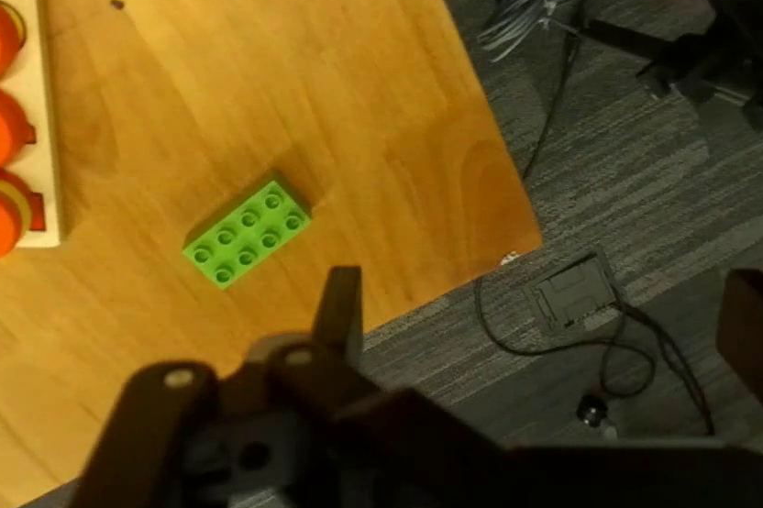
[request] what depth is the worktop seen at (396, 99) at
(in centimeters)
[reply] 36.2
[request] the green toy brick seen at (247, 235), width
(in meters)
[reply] 0.033
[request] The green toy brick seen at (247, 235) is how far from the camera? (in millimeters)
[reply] 355
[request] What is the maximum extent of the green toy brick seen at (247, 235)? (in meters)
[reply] 0.065
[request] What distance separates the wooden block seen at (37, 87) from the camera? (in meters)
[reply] 0.316
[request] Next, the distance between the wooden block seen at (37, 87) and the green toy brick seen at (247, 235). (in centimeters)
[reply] 12.0
